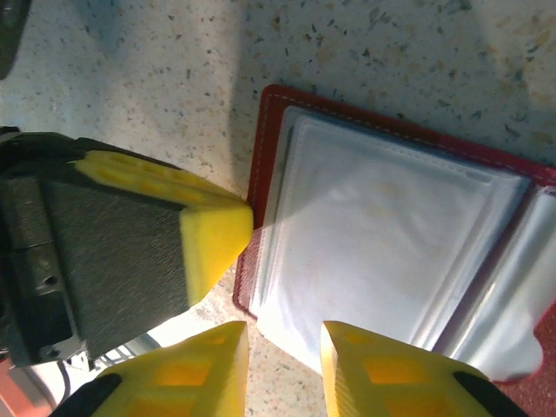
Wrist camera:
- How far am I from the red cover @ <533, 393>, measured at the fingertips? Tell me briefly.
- Straight-line range from the fingertips to the red cover @ <533, 393>: 0.073 m.
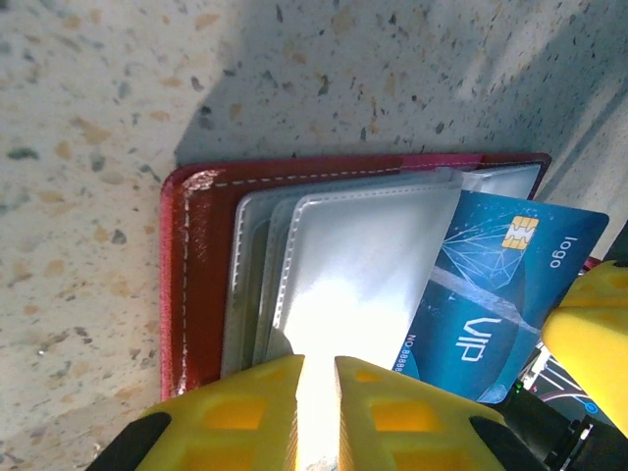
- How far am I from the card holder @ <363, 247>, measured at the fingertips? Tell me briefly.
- Straight-line range from the fingertips to the card holder @ <363, 247>: 0.033 m.
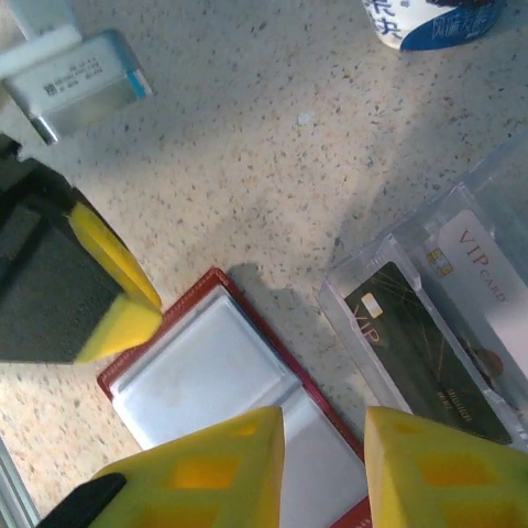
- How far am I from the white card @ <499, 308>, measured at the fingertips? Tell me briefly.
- Straight-line range from the fingertips to the white card @ <499, 308>: 0.104 m.
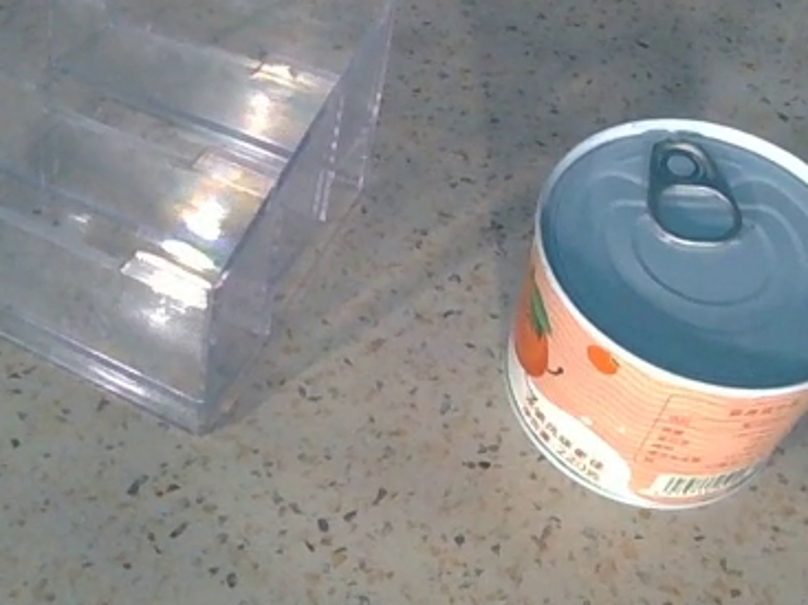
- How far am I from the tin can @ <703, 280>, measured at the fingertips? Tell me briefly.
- Straight-line range from the fingertips to the tin can @ <703, 280>: 0.116 m.
